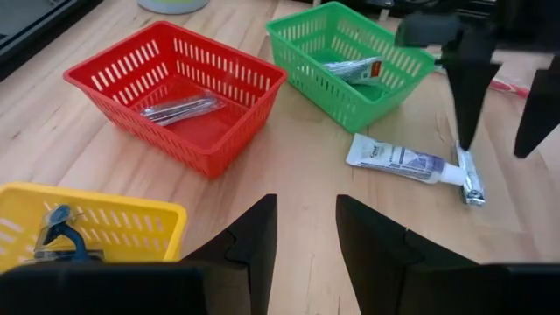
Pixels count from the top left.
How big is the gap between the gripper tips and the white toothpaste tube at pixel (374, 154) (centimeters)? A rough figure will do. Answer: 17
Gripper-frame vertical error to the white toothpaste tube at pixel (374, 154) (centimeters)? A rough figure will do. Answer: 3 down
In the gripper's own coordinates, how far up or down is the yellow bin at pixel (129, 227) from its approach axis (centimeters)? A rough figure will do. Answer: 5 down
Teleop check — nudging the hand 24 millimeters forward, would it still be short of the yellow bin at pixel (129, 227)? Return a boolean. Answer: true
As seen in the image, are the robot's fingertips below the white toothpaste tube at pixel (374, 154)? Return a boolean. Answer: true
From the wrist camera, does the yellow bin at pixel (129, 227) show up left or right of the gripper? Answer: left
